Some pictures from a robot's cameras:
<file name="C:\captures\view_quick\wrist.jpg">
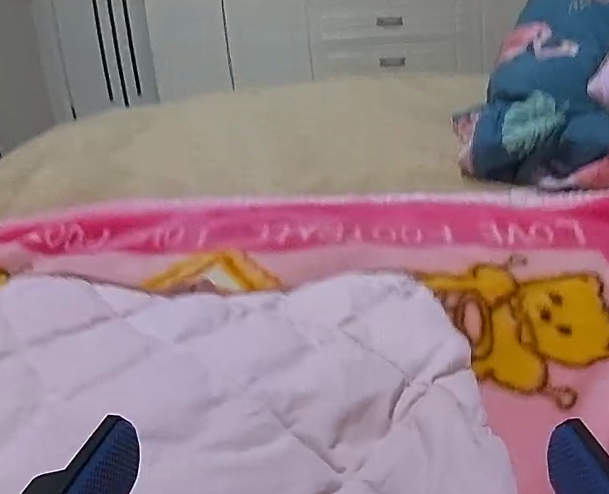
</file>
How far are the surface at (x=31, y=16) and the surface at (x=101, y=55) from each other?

A straight line from the surface at (x=31, y=16) to the surface at (x=101, y=55) would be 0.609 meters long.

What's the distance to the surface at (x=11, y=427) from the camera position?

Measured from the camera, the surface at (x=11, y=427) is 0.215 meters away.

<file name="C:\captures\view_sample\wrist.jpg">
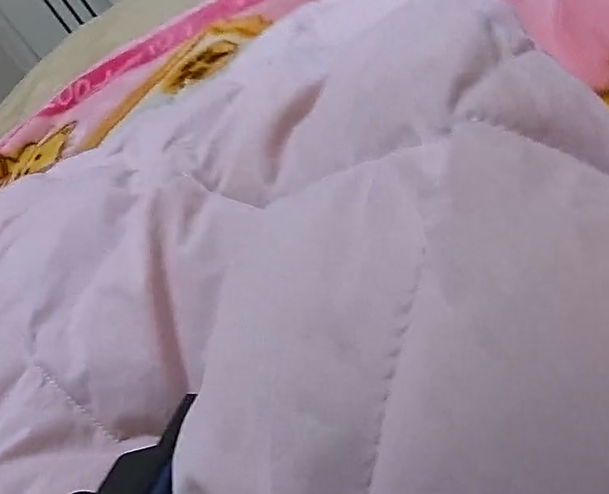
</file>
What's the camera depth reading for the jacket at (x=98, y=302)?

The camera sees the jacket at (x=98, y=302) at a depth of 0.128 meters.

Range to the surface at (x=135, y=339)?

From the lens, the surface at (x=135, y=339) is about 0.116 meters away.

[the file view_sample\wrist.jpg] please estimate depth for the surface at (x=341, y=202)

From the lens, the surface at (x=341, y=202) is about 0.091 meters away.

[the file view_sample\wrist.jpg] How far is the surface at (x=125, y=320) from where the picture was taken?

The surface at (x=125, y=320) appears at a camera distance of 0.120 meters.

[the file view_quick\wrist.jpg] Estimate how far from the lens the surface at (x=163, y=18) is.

The distance from the camera to the surface at (x=163, y=18) is 2.316 meters.

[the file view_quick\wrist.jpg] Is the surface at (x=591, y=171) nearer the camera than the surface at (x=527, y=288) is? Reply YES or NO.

NO.

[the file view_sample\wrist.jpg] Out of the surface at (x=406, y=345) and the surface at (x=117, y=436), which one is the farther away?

From the camera's viewpoint, the farther of the surface at (x=406, y=345) and the surface at (x=117, y=436) is the surface at (x=117, y=436).

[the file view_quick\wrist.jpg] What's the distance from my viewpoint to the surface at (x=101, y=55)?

The surface at (x=101, y=55) appears at a camera distance of 2.986 meters.

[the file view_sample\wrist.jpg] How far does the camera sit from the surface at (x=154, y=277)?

Along the camera's viewing axis, the surface at (x=154, y=277) is 0.124 meters out.

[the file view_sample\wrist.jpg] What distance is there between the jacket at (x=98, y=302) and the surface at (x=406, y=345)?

Between the jacket at (x=98, y=302) and the surface at (x=406, y=345), the distance is 0.092 meters.

